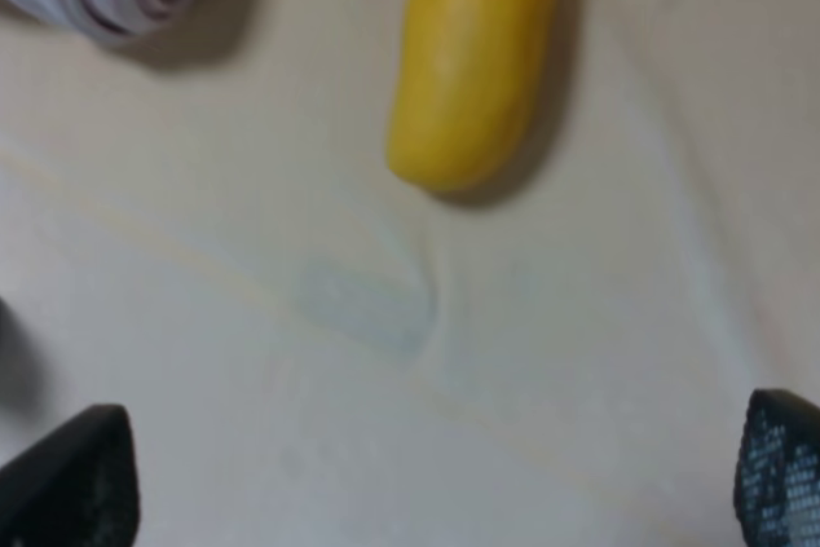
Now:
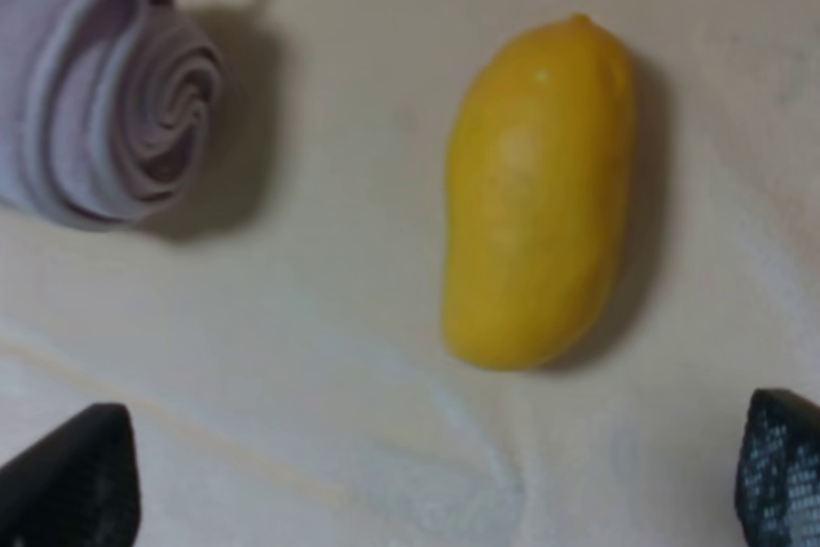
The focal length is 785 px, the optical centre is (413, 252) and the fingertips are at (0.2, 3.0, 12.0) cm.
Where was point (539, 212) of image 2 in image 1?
[475, 45]
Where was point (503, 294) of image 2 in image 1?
[441, 113]
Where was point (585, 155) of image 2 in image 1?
[515, 5]
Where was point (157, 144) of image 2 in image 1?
out of view
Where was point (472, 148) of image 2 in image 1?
out of view
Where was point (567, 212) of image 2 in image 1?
[497, 48]
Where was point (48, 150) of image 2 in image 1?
out of view
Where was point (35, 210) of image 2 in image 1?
[56, 3]
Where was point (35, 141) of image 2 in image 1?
out of view
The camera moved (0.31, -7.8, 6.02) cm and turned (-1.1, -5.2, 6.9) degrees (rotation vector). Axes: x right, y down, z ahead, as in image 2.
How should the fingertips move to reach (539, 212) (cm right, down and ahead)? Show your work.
In image 1: (475, 45)
Lens distortion: small
With the camera's turn undone = (475, 45) rotated by (1.1, 5.2, -6.9) degrees = (521, 16)
Shift in y = 16 - 212 = -196 px
Pixels from centre = 16 - 252 = -236 px
Depth = (focal length · move down - pixels from centre · move ahead) / shift = (785 · (-7.8) - (-236) · 6.02) / (-196) = (-6123 - (-1420.72)) / (-196) = -4702.28 / (-196) = 24.0 cm
Right of the camera = (x - centre x) · depth / focal length = (539 - 413) · 24.0 / 785 = 3.9 cm
Down from the camera = (y - centre y) · depth / focal length = (212 - 252) · 24.0 / 785 = -1.2 cm
From the fingertips = (right, down, depth) - fingertips = (3.9, -1.2, 24.0) - (0.2, 3.0, 12.0) = (3.7, -4.2, 12.0) cm
Between the fingers? no
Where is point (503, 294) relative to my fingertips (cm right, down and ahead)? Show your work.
In image 1: (441, 113)
Lens distortion: small
With the camera's turn undone = (441, 113) rotated by (1.1, 5.2, -6.9) degrees = (495, 90)
Shift in y = 90 - 294 = -204 px
Pixels from centre = 90 - 252 = -162 px
Depth = (focal length · move down - pixels from centre · move ahead) / shift = (785 · (-7.8) - (-162) · 6.02) / (-204) = (-6123 - (-975.24)) / (-204) = -5147.76 / (-204) = 25.2 cm
Right of the camera = (x - centre x) · depth / focal length = (503 - 413) · 25.2 / 785 = 2.9 cm
Down from the camera = (y - centre y) · depth / focal length = (294 - 252) · 25.2 / 785 = 1.3 cm
From the fingertips = (right, down, depth) - fingertips = (2.9, 1.3, 25.2) - (0.2, 3.0, 12.0) = (2.7, -1.7, 13.2) cm
Between the fingers? no
